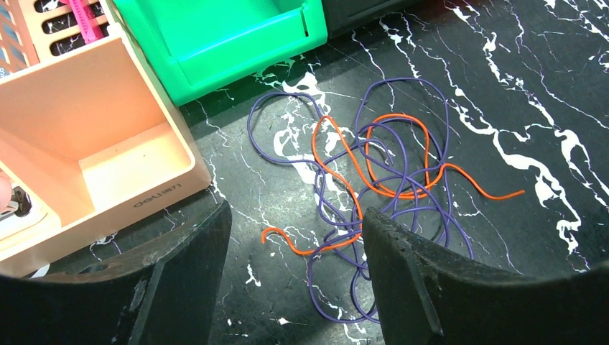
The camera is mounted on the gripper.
1. Measured from the camera, is pixel 44,188 farther than pixel 408,264?
Yes.
2. Measured from the camera, is pixel 24,106 farther than pixel 163,128?
No.
3. what is distance of pixel 581,55 to the camera
26.3 centimeters.
4. Need depth of pixel 564,118 from the camera.
24.6 centimeters.
5. Please estimate how far pixel 163,128 lies from pixel 564,118.
31.6 centimeters.
6. Camera-to-pixel 465,105 range?
24.7 centimeters.
